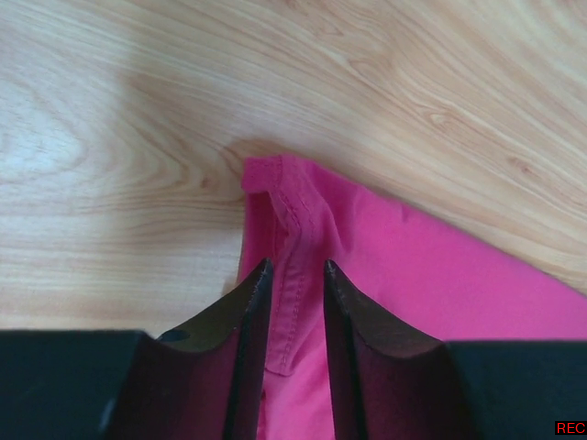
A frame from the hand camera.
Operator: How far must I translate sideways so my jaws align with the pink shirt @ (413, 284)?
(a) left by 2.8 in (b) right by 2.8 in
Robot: (b) right by 2.8 in
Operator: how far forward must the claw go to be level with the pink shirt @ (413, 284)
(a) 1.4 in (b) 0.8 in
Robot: (a) 1.4 in
